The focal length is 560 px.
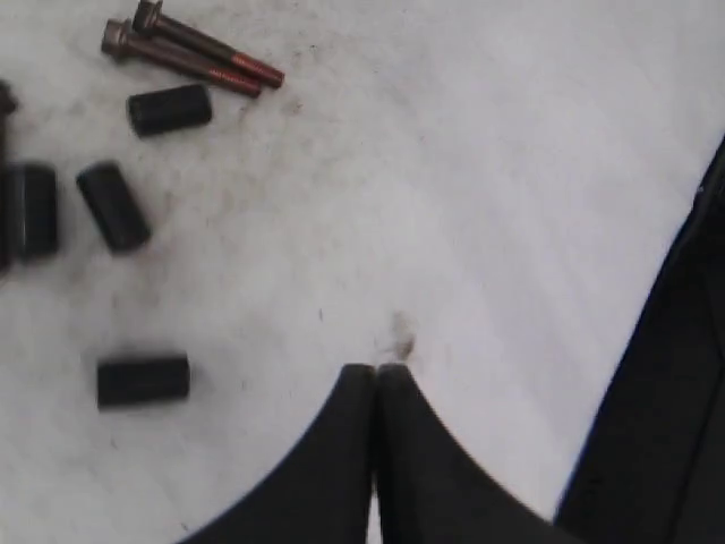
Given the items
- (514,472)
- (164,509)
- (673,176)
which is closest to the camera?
(164,509)

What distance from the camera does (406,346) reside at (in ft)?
0.94

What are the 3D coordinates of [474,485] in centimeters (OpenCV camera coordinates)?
(1.4, 3.1, 7.3)

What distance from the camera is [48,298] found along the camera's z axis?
229 mm

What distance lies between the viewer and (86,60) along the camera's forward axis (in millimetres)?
260

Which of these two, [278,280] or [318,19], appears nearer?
[278,280]

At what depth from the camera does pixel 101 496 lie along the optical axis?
0.716 feet

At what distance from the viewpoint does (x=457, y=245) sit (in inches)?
12.46

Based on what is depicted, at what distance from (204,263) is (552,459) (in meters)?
0.21

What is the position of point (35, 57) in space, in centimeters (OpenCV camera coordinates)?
(-14.6, -8.5, 25.1)

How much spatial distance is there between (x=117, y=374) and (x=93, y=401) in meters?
0.02

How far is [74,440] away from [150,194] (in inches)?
4.20

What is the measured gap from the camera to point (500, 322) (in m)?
0.31

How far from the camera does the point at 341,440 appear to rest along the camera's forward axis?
0.08 m

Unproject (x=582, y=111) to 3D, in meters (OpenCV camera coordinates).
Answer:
(0.151, -0.094, 0.389)

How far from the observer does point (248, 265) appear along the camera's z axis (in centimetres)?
26.5

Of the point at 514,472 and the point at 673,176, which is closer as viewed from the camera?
the point at 514,472

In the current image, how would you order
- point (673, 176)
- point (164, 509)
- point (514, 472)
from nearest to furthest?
point (164, 509) → point (514, 472) → point (673, 176)

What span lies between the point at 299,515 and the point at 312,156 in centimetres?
24.3

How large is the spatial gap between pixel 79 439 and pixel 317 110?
191 mm

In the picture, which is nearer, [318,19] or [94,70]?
[94,70]

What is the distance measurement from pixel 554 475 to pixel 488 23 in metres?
0.28

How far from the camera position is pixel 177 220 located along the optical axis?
0.26 metres
